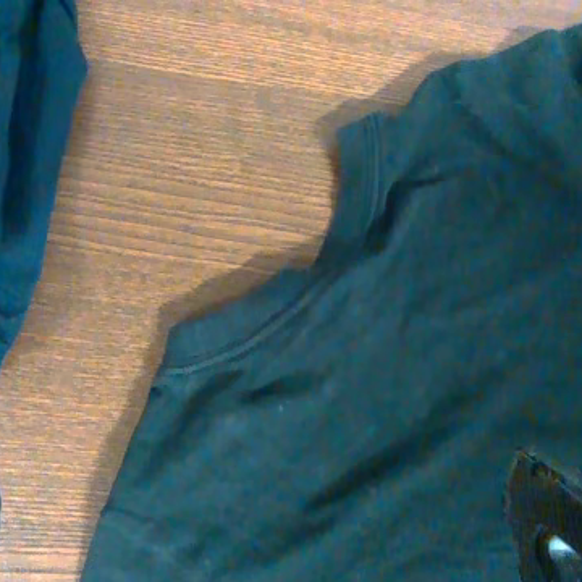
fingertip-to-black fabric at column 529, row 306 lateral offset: right 146 mm
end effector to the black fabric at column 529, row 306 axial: 176 mm
